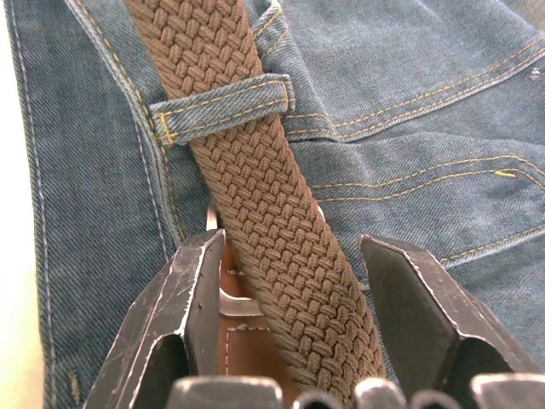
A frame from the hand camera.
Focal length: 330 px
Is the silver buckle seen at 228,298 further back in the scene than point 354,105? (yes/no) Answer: no
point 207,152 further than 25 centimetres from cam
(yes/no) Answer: no
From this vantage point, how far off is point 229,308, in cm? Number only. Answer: 9.8
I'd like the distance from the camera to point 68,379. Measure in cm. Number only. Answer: 8.8
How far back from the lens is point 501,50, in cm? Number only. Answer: 16.9
